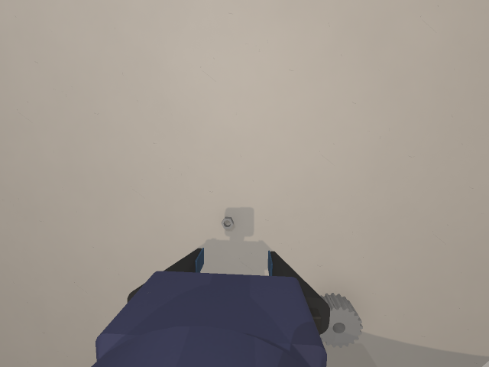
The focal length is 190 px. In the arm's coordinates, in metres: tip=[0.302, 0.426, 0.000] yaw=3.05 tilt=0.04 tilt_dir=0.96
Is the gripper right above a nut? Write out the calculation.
Nut: pixel (226, 225)
Going straight down, the gripper lands at: (243, 218)
Error right in the image ≈ -0.020 m
Error up in the image ≈ -0.009 m
Image right, in the arm's axes = (cos(yaw), sin(yaw)) = (cos(3.05), sin(3.05)) = (-0.996, 0.091)
Image up, in the arm's axes = (-sin(yaw), cos(yaw)) = (-0.091, -0.996)
Move = error right × image right + error up × image up = -0.020 × (-0.996, 0.091) + (-0.009) × (-0.091, -0.996) = (0.021, 0.007) m
Goal = tip + move = (0.302, 0.426) + (0.021, 0.007) = (0.323, 0.433) m
Distance to move = √(0.021² + 0.007²) = 0.022 m
Lined up (within 0.02 m)? 0.022 ≥ 0.02, so no
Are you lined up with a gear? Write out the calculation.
Gear: pixel (344, 316)
Going straight down, the gripper lands at: (243, 218)
Error right in the image ≈ 0.120 m
Error up in the image ≈ -0.103 m
Image right, in the arm's axes = (cos(yaw), sin(yaw)) = (cos(3.05), sin(3.05)) = (-0.996, 0.091)
Image up, in the arm's axes = (-sin(yaw), cos(yaw)) = (-0.091, -0.996)
Move = error right × image right + error up × image up = 0.120 × (-0.996, 0.091) + (-0.103) × (-0.091, -0.996) = (-0.110, 0.114) m
Goal = tip + move = (0.302, 0.426) + (-0.110, 0.114) = (0.192, 0.540) m
Distance to move = √((-0.110)² + 0.114²) = 0.158 m
Lined up (within 0.02 m)? 0.158 ≥ 0.02, so no
